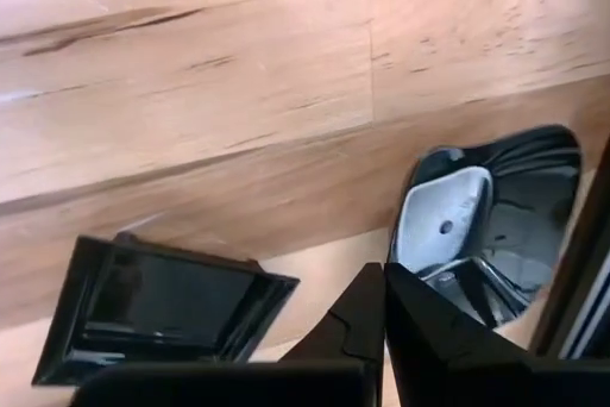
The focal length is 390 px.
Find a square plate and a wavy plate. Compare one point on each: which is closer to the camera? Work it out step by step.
Square plate: at (159, 311), depth ≈ 12.4 cm
Wavy plate: at (486, 229), depth ≈ 15.9 cm
Depths: 12.4 < 15.9
Answer: square plate
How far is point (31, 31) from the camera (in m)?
0.08
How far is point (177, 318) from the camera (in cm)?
12.8
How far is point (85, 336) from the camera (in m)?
0.12
